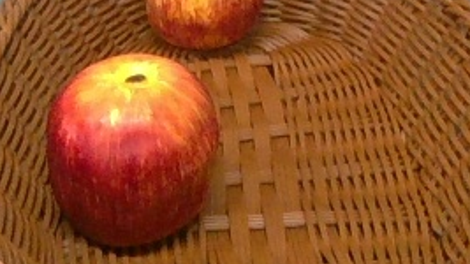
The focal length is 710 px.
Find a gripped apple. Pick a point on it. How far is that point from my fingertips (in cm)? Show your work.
Where the fingertips would meet: at (256, 197), depth ≈ 10.2 cm
Gripped apple: at (134, 118), depth ≈ 25.7 cm
Ahead = object depth - fingertip depth = 25.7 - 10.2 = 15.5 cm
Right of the fingertips ≈ -3.1 cm
Down from the fingertips ≈ 0.4 cm
Total distance = √(ahead² + right² + down²) = √(15.5² + (-3.1)² + 0.4²) = 15.8 cm
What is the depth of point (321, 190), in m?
0.313
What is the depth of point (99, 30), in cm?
41.0
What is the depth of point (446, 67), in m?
0.343
